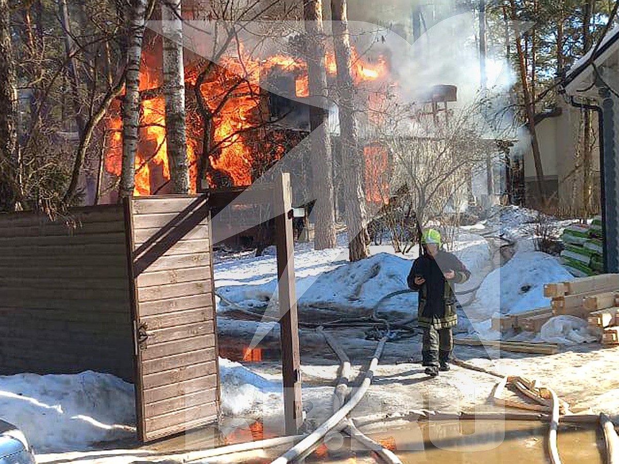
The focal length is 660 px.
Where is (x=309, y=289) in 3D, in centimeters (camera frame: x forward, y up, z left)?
(1468, -128, 1)

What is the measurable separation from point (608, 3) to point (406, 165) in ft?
35.7

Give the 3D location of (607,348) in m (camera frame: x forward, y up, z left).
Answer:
(8.31, -1.48, -3.77)

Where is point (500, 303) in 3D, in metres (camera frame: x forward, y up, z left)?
(11.58, -1.26, -3.36)

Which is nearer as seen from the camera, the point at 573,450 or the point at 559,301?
the point at 573,450

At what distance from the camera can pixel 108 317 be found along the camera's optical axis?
6699mm

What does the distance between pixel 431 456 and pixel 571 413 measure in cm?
152

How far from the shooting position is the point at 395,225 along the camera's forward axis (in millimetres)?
18078

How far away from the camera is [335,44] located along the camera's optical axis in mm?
17750

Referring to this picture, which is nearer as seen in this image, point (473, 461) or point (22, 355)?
point (473, 461)

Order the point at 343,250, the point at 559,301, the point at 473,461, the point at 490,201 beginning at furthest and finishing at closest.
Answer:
the point at 490,201 → the point at 343,250 → the point at 559,301 → the point at 473,461

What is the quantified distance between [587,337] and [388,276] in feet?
18.3

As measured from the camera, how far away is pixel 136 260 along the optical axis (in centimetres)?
565

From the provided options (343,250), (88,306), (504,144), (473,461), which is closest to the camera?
(473,461)

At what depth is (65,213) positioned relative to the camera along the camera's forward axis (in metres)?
6.82

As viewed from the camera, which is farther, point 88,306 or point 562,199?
point 562,199

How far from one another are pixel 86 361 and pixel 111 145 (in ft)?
46.8

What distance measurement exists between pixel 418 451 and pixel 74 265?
3.98 meters

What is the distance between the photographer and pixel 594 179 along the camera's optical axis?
1056 inches

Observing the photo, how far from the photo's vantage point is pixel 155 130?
20.8m

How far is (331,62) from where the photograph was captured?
78.5ft

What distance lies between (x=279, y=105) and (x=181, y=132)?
49.6 feet

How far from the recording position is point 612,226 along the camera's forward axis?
11492 mm
